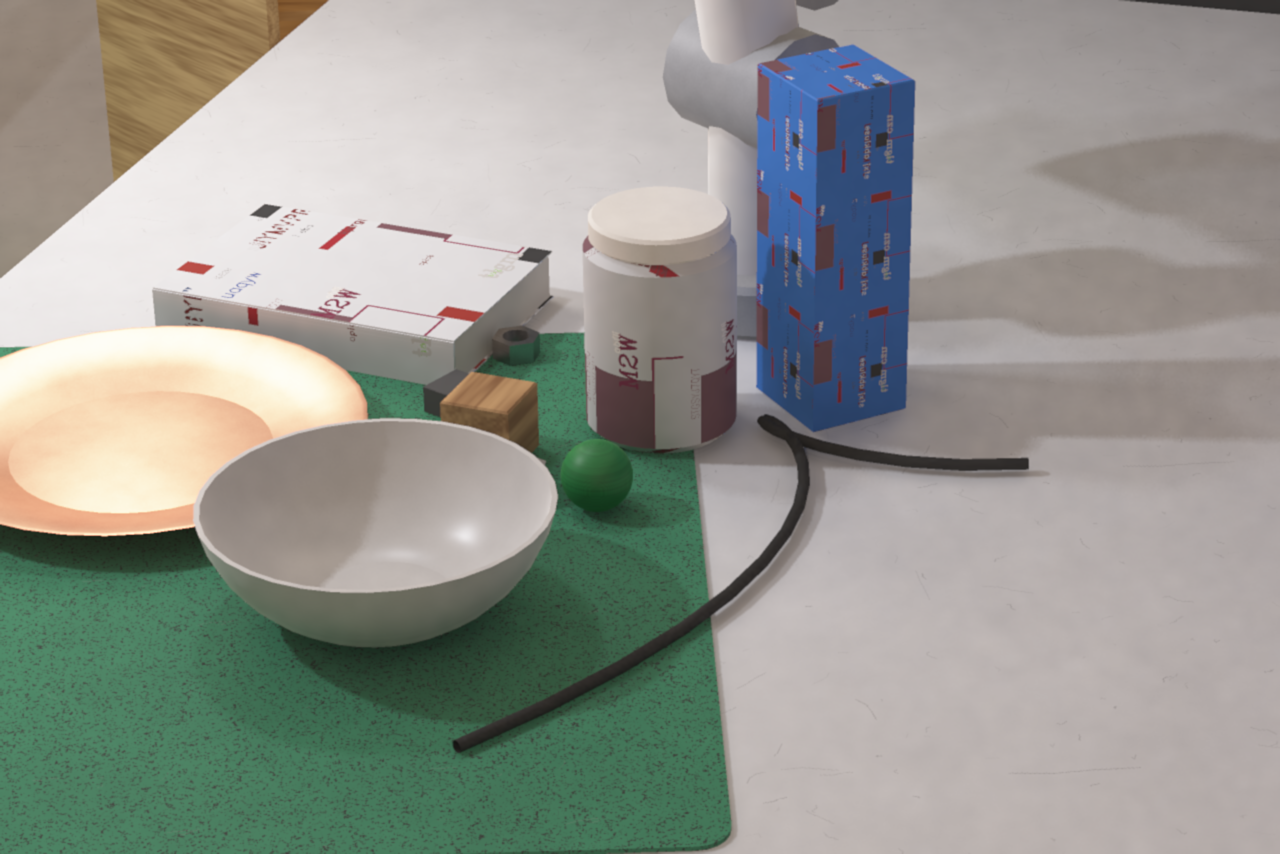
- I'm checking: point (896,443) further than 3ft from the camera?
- yes
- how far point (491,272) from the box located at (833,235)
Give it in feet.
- about 0.9ft
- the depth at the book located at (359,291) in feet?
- about 6.2ft
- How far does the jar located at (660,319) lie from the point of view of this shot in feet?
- about 5.7ft
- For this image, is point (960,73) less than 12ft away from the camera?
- yes
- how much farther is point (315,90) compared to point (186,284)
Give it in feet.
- about 1.3ft
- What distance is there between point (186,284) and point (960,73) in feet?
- about 2.2ft
